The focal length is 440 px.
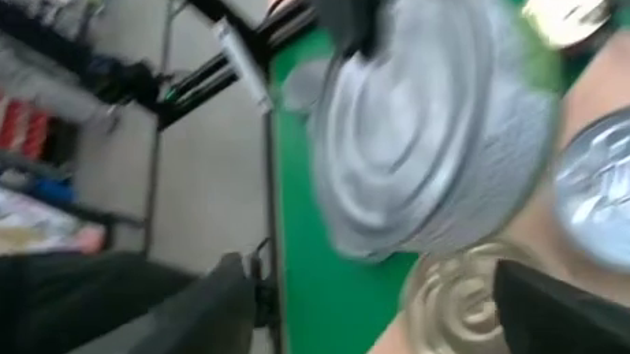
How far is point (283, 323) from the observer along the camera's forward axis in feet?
1.749

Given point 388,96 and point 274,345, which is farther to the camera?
point 274,345

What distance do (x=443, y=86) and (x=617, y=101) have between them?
198 millimetres

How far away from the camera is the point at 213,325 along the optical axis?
0.263ft

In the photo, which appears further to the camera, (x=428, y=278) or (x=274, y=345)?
(x=274, y=345)

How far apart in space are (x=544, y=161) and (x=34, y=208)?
253.5 cm

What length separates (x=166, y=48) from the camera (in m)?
3.077

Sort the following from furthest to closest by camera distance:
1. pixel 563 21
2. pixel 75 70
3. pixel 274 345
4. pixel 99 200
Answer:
pixel 99 200
pixel 75 70
pixel 274 345
pixel 563 21

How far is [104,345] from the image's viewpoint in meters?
0.065

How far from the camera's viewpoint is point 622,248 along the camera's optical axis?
0.653 ft

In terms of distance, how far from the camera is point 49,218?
2.232 metres

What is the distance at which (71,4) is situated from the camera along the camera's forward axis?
400.4cm

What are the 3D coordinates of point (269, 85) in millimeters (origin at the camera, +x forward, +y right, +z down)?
(735, -72, -148)

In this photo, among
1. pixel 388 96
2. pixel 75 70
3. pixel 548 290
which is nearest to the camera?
pixel 548 290

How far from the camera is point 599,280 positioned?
0.737ft

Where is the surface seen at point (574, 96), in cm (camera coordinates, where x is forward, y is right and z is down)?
(27.4, 16.4, -5.1)

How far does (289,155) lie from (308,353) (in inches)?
10.74

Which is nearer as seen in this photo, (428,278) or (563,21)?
(428,278)

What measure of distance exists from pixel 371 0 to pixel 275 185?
495mm

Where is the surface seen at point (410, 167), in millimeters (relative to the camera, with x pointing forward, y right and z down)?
(128, 28, -3)

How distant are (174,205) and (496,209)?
7.793 ft

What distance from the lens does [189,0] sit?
66.0cm

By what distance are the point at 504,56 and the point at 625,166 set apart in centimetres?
14.6
